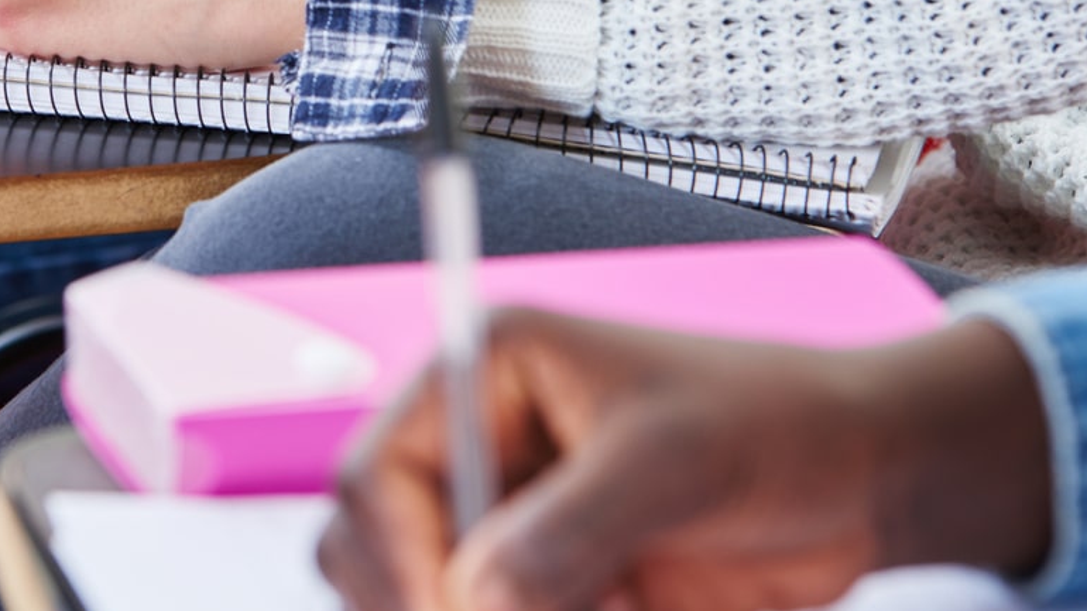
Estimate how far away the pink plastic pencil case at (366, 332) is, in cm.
117.5
